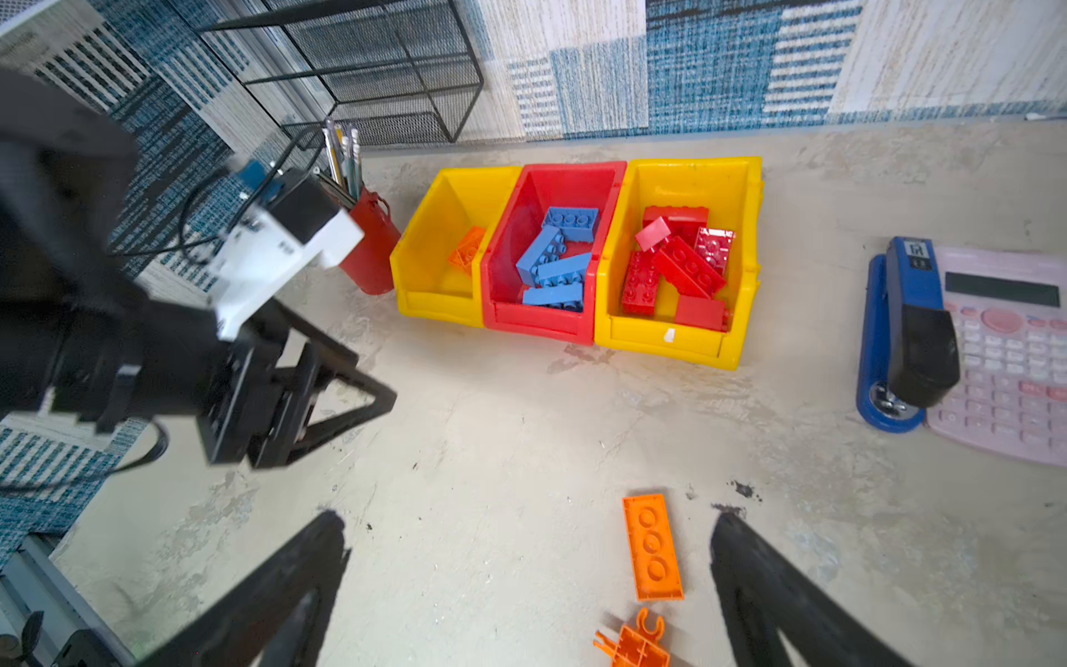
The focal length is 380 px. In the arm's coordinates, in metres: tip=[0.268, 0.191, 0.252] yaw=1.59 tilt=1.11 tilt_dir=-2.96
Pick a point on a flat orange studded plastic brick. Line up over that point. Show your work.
Flat orange studded plastic brick: at (653, 546)
Spot straight below the gripper: (621, 590)
Offset right in the image ≈ 0.028 m
Offset up in the image ≈ 0.025 m
Image right, in the arm's axes = (cos(yaw), sin(yaw)) = (cos(1.59), sin(1.59)) = (-0.019, 1.000)
Image up, in the arm's axes = (-sin(yaw), cos(yaw)) = (-1.000, -0.019)
Move = offset right × image right + offset up × image up = 0.028 × (-0.019, 1.000) + 0.025 × (-1.000, -0.019) = (-0.026, 0.028) m
New position = tip + move = (0.268, 0.191) + (-0.026, 0.028) = (0.242, 0.219) m
Distance to move = √((-0.026)² + 0.028²) = 0.038 m
Lined up already (within 0.02 m)? 0.038 ≥ 0.02, so no
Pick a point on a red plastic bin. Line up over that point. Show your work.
Red plastic bin: at (538, 325)
Spot straight below the gripper: (621, 590)
Offset right in the image ≈ -0.047 m
Offset up in the image ≈ 0.208 m
Image right, in the arm's axes = (cos(yaw), sin(yaw)) = (cos(1.59), sin(1.59)) = (-0.019, 1.000)
Image up, in the arm's axes = (-sin(yaw), cos(yaw)) = (-1.000, -0.019)
Move = offset right × image right + offset up × image up = -0.047 × (-0.019, 1.000) + 0.208 × (-1.000, -0.019) = (-0.207, -0.051) m
New position = tip + move = (0.268, 0.191) + (-0.207, -0.051) = (0.061, 0.140) m
Distance to move = √((-0.207)² + (-0.051)²) = 0.213 m
Lined up already (within 0.02 m)? 0.213 ≥ 0.02, so no
